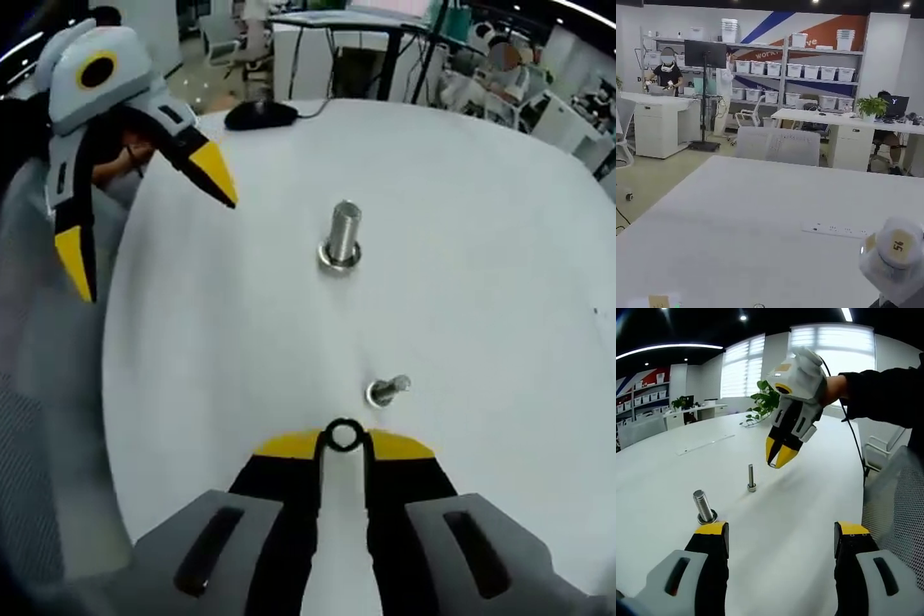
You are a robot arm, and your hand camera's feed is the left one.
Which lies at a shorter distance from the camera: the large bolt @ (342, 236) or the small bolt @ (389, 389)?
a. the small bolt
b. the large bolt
a. the small bolt
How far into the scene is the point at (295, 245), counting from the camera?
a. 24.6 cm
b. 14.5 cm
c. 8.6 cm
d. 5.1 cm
a. 24.6 cm
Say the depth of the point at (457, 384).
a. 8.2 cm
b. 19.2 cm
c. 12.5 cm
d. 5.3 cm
b. 19.2 cm
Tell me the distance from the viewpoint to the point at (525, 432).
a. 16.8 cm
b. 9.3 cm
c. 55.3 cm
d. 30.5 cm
a. 16.8 cm
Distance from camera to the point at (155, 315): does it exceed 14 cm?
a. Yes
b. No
a. Yes
